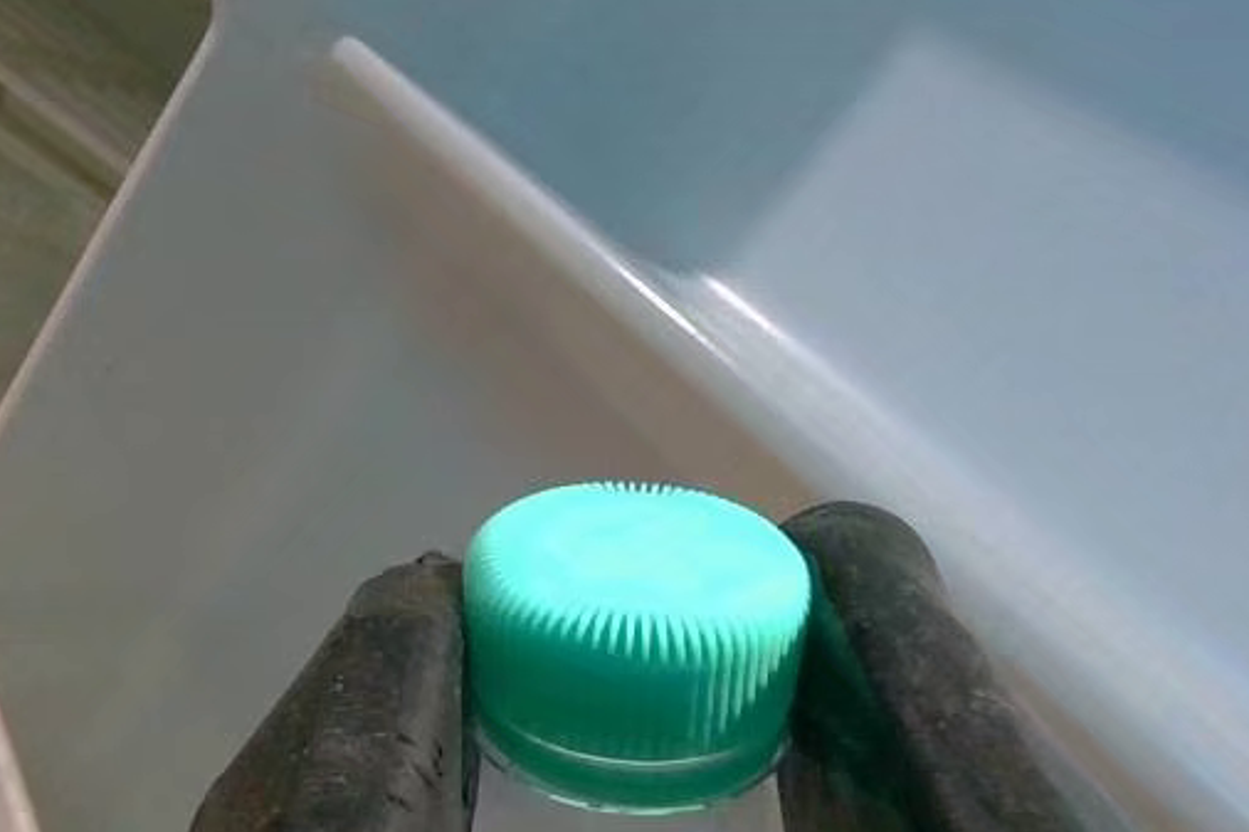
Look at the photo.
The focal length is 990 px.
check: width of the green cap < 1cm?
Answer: no
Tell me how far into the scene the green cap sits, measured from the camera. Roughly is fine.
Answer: 8cm
